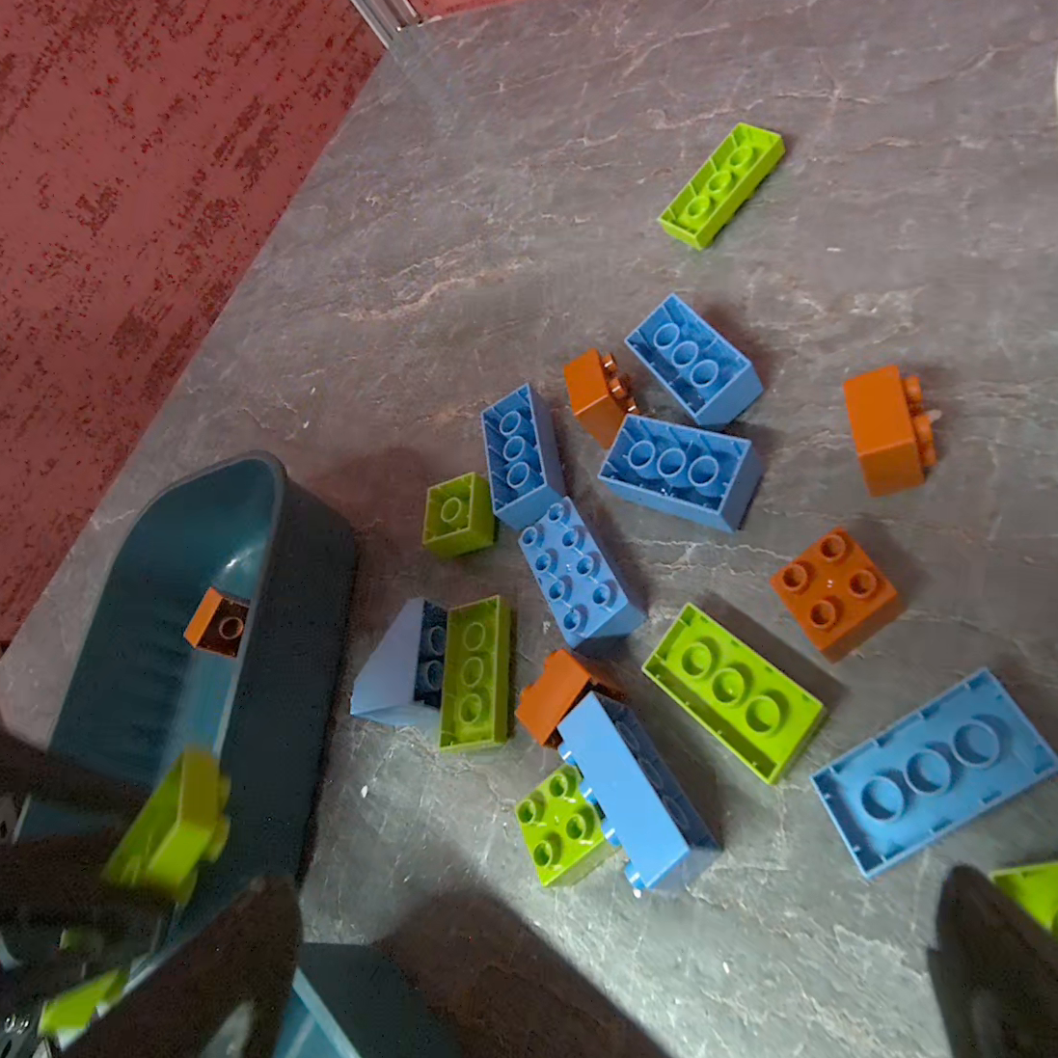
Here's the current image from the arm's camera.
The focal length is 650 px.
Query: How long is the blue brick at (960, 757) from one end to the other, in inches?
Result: Around 2.5 inches long.
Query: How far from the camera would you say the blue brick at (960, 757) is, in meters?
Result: That's 0.196 meters.
